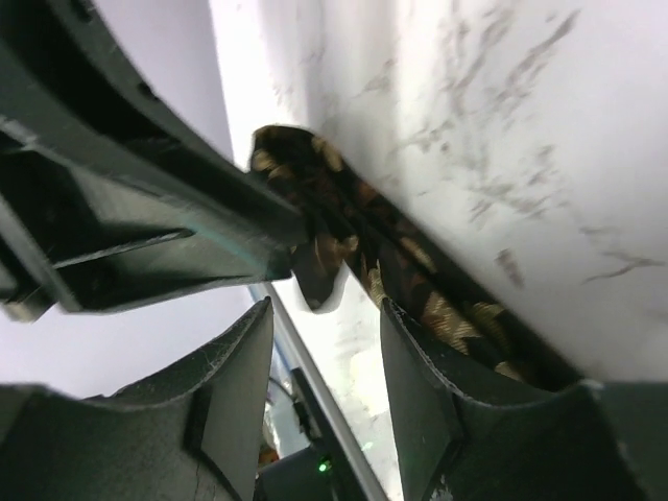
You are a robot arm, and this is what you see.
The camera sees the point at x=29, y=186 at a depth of 126 millimeters.
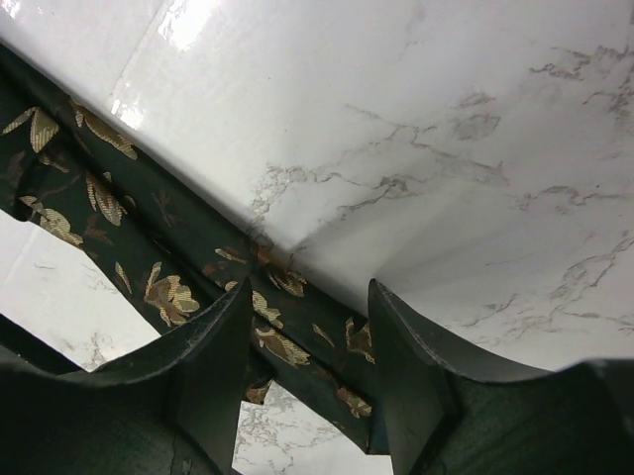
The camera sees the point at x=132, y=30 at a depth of 114 millimeters.
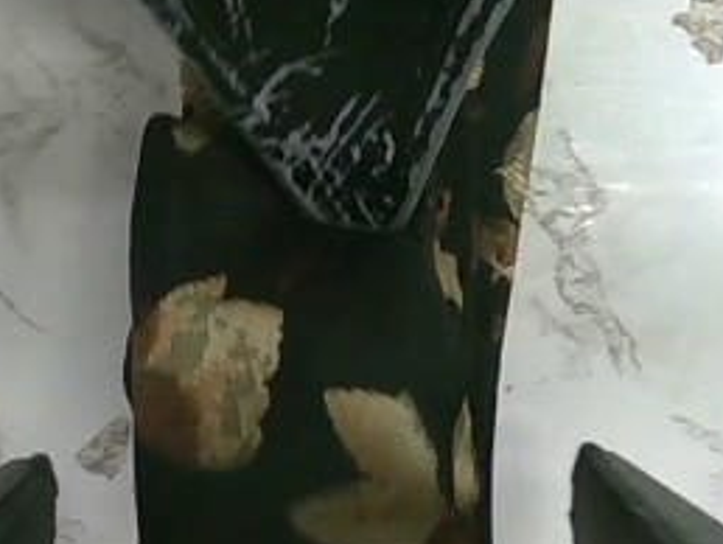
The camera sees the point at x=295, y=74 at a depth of 117 millimeters.
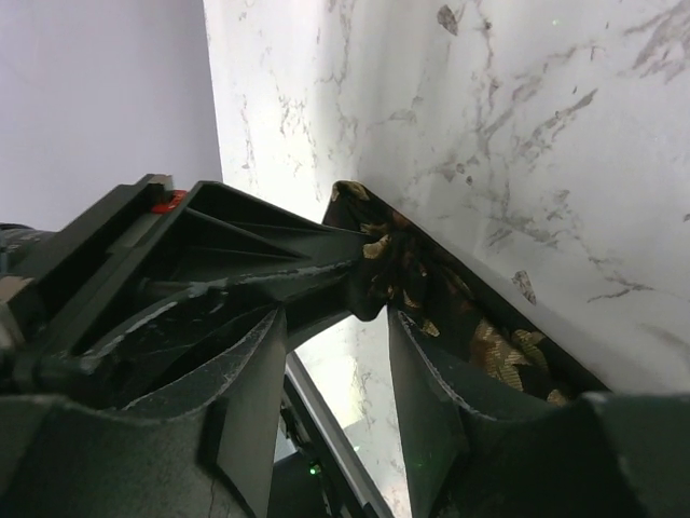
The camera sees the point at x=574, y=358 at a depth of 121 millimeters.
